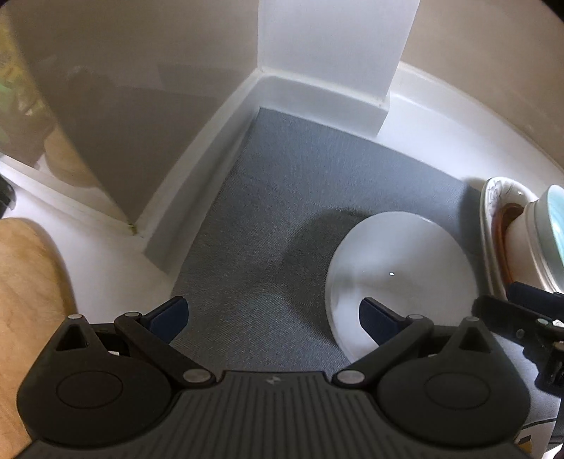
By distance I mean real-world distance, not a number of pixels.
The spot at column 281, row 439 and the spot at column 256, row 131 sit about 26 cm from each other.
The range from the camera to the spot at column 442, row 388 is 5 cm.
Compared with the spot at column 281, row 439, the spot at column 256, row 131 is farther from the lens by 21 cm.
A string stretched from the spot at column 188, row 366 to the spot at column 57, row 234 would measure 25 cm.
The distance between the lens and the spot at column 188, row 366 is 6 cm.
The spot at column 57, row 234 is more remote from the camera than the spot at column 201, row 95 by 3 cm.
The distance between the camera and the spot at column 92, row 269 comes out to 20 cm.
